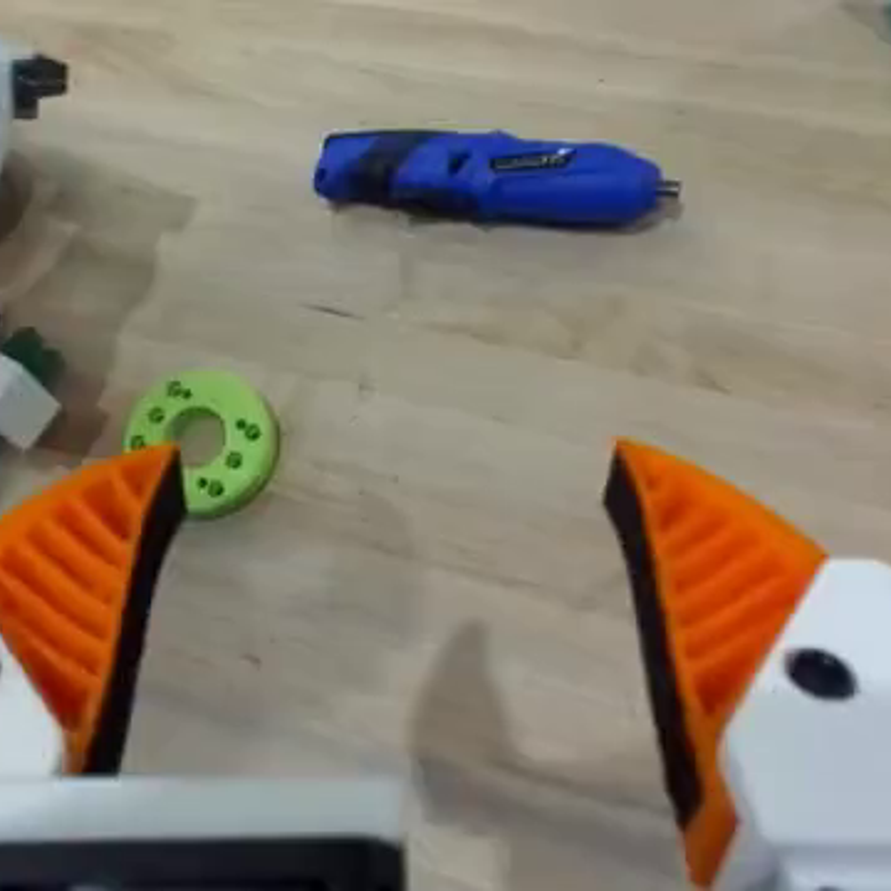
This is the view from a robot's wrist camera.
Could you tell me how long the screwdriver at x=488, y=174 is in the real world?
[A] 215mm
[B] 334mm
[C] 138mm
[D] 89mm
A
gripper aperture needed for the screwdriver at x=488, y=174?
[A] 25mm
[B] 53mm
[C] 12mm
B
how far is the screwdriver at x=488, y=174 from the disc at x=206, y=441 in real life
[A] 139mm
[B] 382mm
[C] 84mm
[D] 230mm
D
